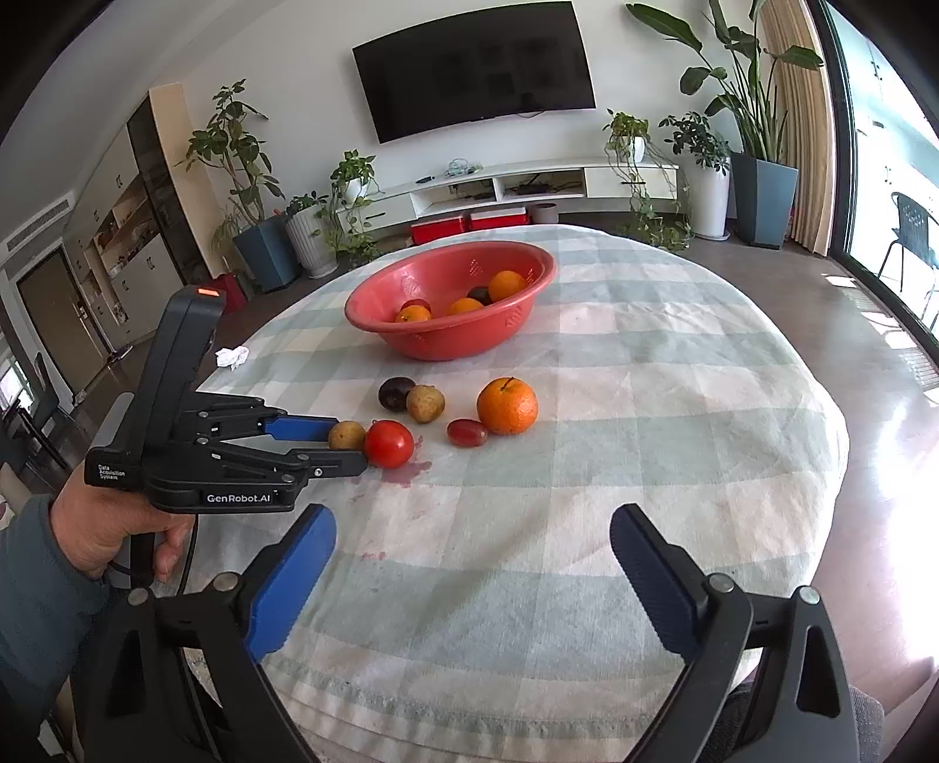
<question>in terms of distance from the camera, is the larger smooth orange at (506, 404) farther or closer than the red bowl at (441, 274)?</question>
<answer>closer</answer>
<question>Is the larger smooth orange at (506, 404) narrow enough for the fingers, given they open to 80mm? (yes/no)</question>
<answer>yes</answer>
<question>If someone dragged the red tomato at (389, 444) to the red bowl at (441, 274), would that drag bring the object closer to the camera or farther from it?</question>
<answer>farther</answer>
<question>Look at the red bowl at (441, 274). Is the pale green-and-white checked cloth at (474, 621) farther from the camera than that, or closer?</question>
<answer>closer</answer>
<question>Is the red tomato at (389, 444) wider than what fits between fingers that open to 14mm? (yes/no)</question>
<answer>yes</answer>
